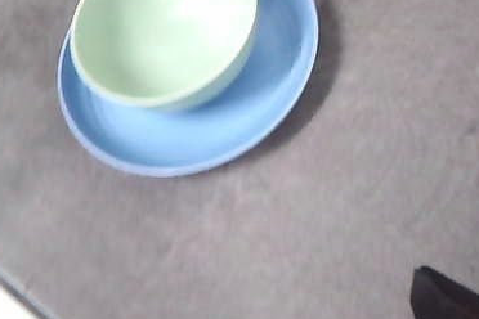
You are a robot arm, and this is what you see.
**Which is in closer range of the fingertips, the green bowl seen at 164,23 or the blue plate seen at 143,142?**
the blue plate

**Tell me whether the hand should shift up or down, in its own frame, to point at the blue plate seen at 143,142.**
down

